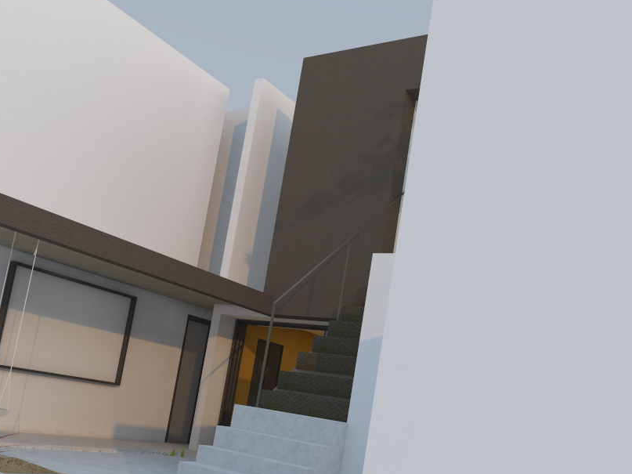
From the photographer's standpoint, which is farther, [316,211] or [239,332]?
[239,332]

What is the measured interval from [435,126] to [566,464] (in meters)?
0.69

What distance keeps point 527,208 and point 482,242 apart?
96 millimetres

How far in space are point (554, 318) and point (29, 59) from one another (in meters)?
8.78

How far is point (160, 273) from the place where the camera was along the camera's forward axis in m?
7.75

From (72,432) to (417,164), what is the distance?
8.76 metres

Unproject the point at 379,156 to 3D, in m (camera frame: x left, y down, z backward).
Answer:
(-0.82, -1.02, -9.11)

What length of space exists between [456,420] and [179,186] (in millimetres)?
9877

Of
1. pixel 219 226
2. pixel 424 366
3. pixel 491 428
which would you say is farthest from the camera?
pixel 219 226

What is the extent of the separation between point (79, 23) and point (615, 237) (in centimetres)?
932

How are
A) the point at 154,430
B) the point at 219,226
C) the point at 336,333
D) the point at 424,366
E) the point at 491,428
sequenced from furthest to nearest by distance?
the point at 219,226
the point at 154,430
the point at 336,333
the point at 424,366
the point at 491,428

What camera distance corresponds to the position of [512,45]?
137 centimetres

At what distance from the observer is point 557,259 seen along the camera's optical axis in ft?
3.90

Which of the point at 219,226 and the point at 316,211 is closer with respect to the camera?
the point at 316,211

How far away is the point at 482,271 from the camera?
1258 millimetres

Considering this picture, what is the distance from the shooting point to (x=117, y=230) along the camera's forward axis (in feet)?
31.9

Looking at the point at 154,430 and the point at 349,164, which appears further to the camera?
the point at 154,430

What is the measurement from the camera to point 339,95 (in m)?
9.78

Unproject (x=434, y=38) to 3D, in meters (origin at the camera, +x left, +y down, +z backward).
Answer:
(-0.24, -0.40, -1.47)

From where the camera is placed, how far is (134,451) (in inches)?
333

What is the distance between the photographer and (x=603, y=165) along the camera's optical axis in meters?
1.20

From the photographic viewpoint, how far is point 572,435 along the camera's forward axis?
1.09 meters

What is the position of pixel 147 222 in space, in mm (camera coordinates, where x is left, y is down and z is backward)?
(2460, -211, -10174)
